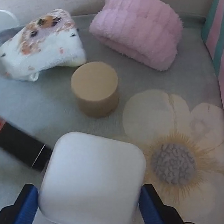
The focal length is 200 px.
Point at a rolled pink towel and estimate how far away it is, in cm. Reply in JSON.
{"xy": [136, 31], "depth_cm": 13.9}
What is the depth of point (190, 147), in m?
0.145
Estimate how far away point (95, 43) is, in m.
0.179
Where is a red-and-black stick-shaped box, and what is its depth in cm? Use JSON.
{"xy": [9, 135], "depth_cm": 14.3}
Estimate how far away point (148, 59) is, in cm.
15.1
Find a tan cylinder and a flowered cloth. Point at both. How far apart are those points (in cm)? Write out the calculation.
Tan cylinder: at (96, 93), depth: about 13.6 cm
Flowered cloth: at (170, 162), depth: about 14.4 cm
Offset in the image plane: about 7.7 cm
Depth offset = 14.4 - 13.6 = 0.8 cm
Straight-line distance = sqrt(offset in the image plane^2 + depth offset^2) = sqrt(7.7^2 + 0.8^2) = 7.7 cm
